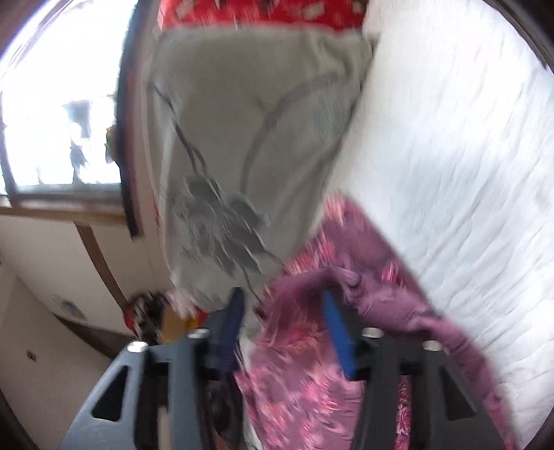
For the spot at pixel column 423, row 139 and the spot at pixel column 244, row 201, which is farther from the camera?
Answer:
the spot at pixel column 244, row 201
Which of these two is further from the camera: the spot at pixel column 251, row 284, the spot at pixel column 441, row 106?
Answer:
the spot at pixel column 251, row 284
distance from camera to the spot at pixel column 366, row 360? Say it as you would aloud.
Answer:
six centimetres
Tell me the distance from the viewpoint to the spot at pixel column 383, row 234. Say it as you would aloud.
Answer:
fifteen centimetres
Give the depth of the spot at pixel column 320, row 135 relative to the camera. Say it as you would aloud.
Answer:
twenty-one centimetres
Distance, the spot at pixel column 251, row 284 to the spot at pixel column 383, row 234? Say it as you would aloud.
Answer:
twenty-eight centimetres
